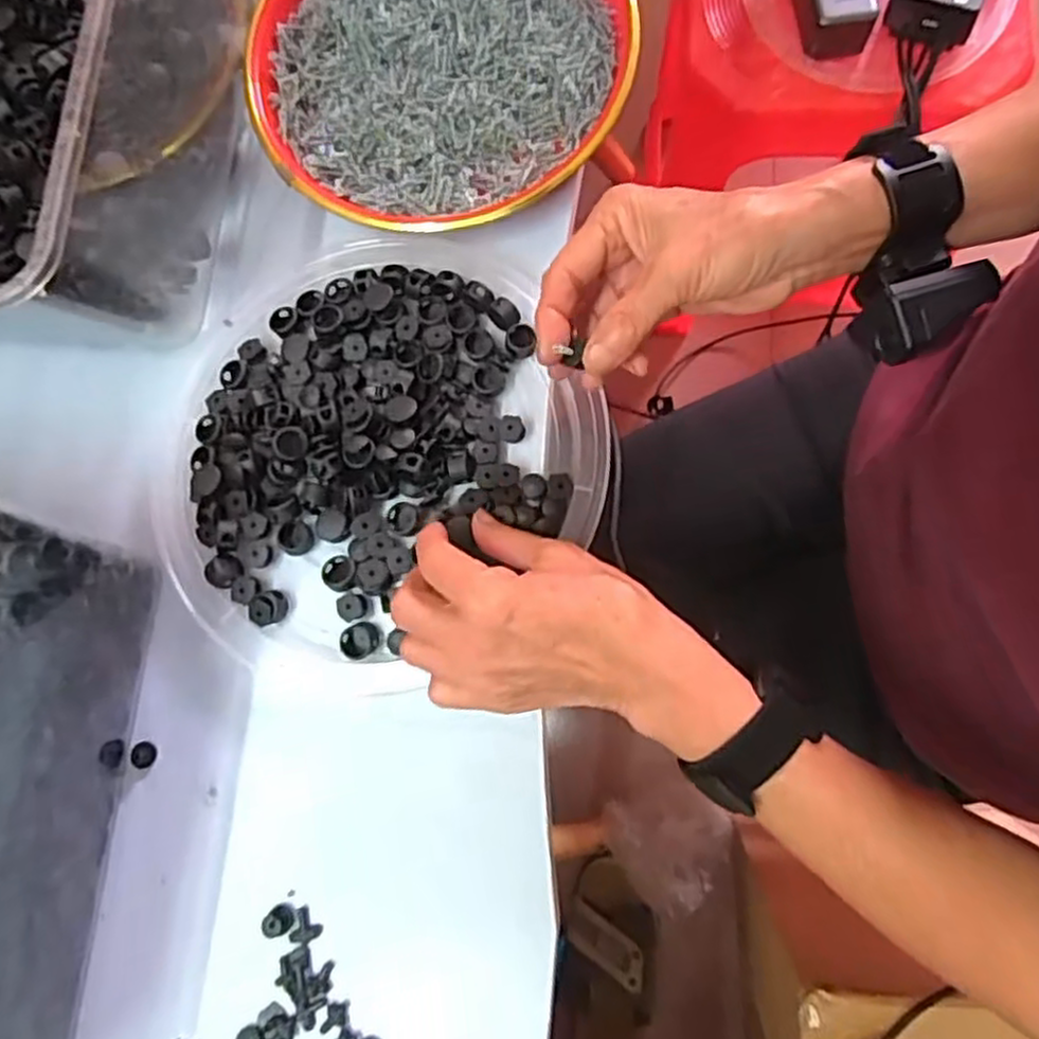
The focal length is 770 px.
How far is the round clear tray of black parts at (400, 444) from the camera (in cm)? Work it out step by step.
Endpoints: (173, 583), (530, 282)
Real size ≈ 24.6 cm
Size in the image = √((530 - 173)² + (583 - 282)²) = 467 px
Depth = focal length · real size / size in the image = 770 · 24.6 / 467 = 40.6 cm
